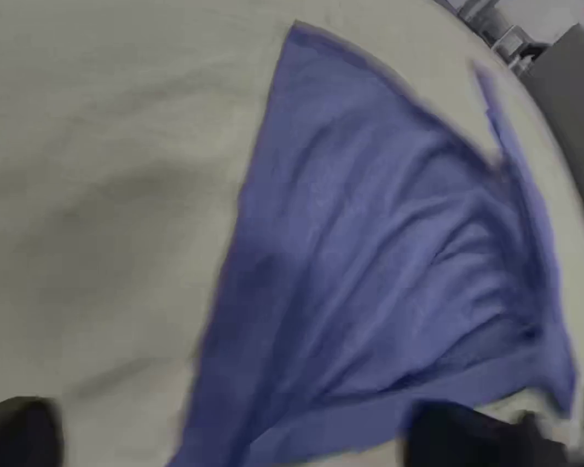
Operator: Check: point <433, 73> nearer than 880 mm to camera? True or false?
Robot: true
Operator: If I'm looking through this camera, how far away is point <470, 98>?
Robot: 510 mm
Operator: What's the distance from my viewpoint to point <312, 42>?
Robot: 324 mm
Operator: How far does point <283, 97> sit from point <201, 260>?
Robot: 166 mm
